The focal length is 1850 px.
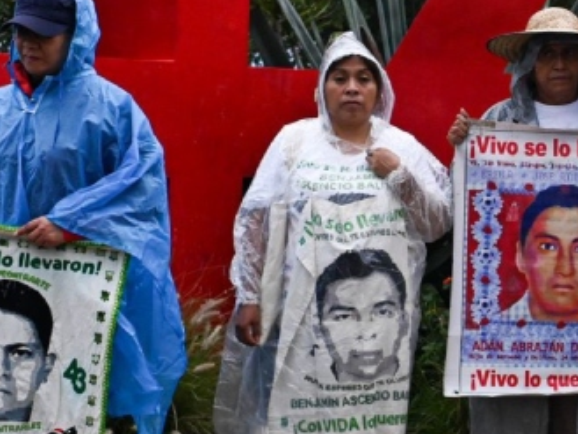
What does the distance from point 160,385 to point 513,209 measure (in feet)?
4.26

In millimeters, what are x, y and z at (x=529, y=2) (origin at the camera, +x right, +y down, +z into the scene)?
(991, -888, 7616)

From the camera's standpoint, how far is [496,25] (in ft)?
25.0

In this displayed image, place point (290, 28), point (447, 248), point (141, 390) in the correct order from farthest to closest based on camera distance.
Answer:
1. point (290, 28)
2. point (447, 248)
3. point (141, 390)

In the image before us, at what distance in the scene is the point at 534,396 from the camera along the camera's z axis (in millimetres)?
6002

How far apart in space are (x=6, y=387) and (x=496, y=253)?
1636mm

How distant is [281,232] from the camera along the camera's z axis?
579 cm

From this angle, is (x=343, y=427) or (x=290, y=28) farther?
(x=290, y=28)

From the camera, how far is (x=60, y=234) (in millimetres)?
5503

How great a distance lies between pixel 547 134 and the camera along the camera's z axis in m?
6.05

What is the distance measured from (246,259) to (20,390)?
0.79 meters

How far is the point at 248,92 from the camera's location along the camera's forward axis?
7759 mm

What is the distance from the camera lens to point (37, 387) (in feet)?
18.4

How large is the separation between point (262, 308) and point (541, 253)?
98 cm

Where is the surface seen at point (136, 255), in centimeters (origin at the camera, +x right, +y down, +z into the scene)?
(-45, 11, 560)

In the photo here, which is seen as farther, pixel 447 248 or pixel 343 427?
pixel 447 248

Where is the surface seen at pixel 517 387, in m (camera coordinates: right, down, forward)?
(0.74, 0.55, 5.97)

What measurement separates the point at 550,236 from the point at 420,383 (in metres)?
1.27

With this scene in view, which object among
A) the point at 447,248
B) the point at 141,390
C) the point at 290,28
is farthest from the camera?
the point at 290,28

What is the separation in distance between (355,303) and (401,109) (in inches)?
81.8

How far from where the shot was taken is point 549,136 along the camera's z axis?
238 inches

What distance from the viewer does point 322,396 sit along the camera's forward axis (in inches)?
225
